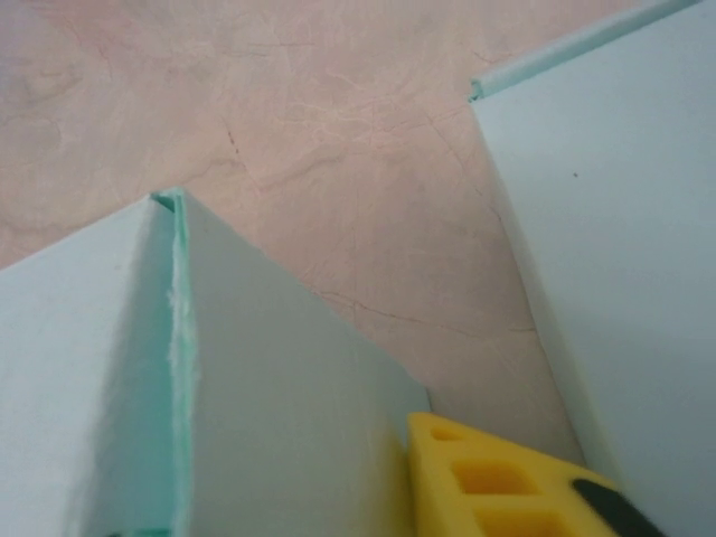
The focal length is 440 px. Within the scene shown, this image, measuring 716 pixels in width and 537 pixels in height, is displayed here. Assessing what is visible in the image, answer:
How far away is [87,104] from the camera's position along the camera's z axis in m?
0.30

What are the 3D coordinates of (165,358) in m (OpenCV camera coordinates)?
(-0.023, 0.011, 0.054)

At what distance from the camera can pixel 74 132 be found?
29.3cm

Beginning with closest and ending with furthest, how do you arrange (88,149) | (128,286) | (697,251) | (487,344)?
(128,286), (697,251), (487,344), (88,149)

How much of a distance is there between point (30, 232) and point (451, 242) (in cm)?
26.2

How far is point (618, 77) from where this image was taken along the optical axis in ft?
0.32

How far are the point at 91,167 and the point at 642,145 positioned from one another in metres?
0.28

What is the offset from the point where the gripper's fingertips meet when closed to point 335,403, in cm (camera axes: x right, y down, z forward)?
(-0.5, -1.2, -1.6)

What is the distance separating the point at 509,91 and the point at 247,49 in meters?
0.18

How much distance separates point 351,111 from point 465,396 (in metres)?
0.13

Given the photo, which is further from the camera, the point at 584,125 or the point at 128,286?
the point at 584,125

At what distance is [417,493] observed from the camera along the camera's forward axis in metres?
0.07

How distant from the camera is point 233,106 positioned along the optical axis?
22.7 centimetres

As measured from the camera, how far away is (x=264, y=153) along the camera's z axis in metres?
0.20

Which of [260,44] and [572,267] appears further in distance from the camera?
[260,44]

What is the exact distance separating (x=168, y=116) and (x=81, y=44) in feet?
0.56

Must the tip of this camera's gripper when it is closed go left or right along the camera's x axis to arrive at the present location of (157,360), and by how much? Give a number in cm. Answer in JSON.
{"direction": "left", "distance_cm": 2.5}

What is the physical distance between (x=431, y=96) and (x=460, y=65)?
0.67 inches

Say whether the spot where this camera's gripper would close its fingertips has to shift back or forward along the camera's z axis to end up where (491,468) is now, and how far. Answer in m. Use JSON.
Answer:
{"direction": "back", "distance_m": 0.023}

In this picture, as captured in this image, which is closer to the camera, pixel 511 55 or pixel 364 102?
pixel 511 55

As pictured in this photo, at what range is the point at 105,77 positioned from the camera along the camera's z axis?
303 mm

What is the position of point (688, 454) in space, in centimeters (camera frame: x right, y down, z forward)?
(5.4, 3.0, 7.0)

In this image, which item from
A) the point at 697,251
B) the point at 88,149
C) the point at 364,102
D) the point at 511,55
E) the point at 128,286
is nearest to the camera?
the point at 128,286

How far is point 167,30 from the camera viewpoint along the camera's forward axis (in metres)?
0.29

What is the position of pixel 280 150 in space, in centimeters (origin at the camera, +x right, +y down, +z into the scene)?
(-3.3, -5.4, 19.9)

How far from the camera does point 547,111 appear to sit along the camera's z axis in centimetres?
10.3

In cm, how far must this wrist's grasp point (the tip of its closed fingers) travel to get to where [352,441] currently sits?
1.7
